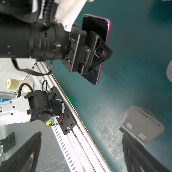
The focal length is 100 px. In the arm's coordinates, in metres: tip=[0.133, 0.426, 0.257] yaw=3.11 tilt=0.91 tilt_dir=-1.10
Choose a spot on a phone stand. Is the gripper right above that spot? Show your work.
Phone stand: at (141, 123)
Going straight down, the gripper lands at: (122, 121)
Offset right in the picture ≈ 0.051 m
Offset up in the picture ≈ 0.003 m
Picture right, in the arm's axes = (cos(yaw), sin(yaw)) = (cos(3.11), sin(3.11)) = (-1.000, 0.032)
Picture up, in the arm's axes = (-sin(yaw), cos(yaw)) = (-0.032, -1.000)
Move = offset right * picture right + offset up * picture up = 0.051 * (-1.000, 0.032) + 0.003 * (-0.032, -1.000) = (-0.051, -0.001) m
Goal = tip + move = (0.133, 0.426) + (-0.051, -0.001) = (0.082, 0.425) m
Distance to move = sqrt((-0.051)^2 + (-0.001)^2) = 0.051 m
Lined up (within 0.02 m)? 0.051 >= 0.02, so no
